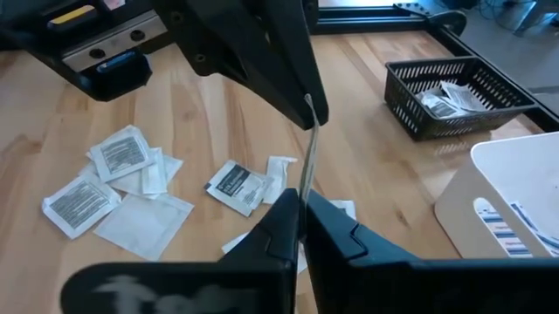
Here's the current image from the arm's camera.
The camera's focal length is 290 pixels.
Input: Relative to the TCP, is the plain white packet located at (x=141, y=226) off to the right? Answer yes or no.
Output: No
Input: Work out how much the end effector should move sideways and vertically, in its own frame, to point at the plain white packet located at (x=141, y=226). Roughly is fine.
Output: To center the plain white packet located at (x=141, y=226) on the tool axis, the gripper moves 13cm to the left and 9cm down.
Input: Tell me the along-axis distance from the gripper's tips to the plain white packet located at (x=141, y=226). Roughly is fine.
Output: Depth-wise, along the approach, the plain white packet located at (x=141, y=226) lies in front of the fingers by 12cm.
